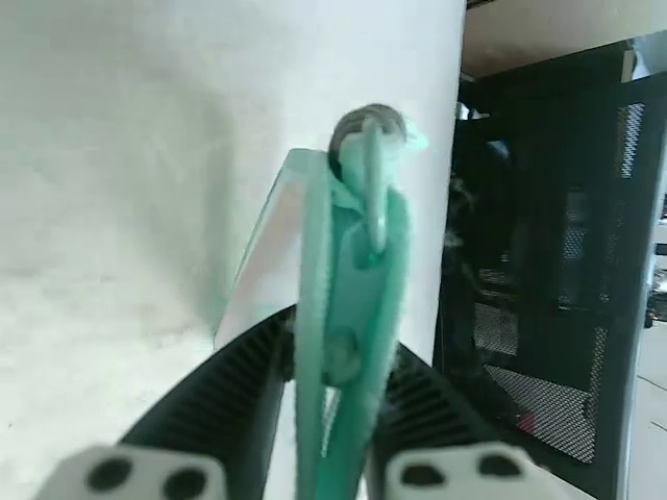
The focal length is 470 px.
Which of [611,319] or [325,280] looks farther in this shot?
[611,319]

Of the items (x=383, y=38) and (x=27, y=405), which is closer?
(x=27, y=405)

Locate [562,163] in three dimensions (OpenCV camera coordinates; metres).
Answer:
(0.258, -0.103, 0.555)

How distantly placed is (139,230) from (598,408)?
0.46 metres

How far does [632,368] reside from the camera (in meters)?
0.44

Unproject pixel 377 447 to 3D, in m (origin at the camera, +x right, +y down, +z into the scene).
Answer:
(0.007, 0.038, 0.092)

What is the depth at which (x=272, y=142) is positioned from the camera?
12.52 inches

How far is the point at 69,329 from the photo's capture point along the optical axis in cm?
22.5

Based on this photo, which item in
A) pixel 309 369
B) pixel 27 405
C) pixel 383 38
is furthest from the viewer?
pixel 383 38

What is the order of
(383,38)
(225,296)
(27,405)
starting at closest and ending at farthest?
(27,405) → (225,296) → (383,38)

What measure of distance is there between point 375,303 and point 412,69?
1.323 ft

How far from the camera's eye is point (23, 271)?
206mm

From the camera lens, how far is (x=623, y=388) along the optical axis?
44.4 centimetres

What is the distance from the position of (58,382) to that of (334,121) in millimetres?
254

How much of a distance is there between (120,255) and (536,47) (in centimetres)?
139.1

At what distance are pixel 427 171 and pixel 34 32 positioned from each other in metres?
0.37

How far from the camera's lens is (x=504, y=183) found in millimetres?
616

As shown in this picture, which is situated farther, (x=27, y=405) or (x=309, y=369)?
(x=27, y=405)

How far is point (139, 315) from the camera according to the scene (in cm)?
25.1

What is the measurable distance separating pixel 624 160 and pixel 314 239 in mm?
481

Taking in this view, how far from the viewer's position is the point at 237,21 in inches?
11.37

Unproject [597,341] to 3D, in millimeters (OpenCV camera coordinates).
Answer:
(256, 91, 475)

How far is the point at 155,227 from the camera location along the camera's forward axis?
254mm
